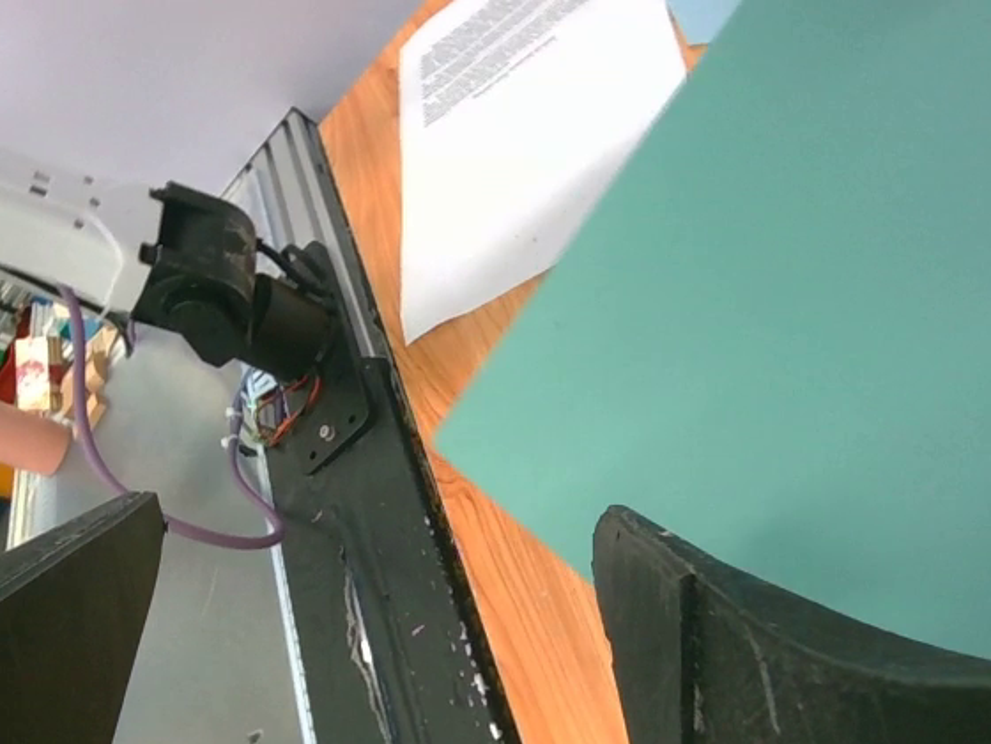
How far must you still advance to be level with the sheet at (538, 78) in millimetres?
400 mm
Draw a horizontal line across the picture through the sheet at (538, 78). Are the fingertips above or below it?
Below
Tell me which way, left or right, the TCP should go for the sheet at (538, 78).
Right
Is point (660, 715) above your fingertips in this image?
No
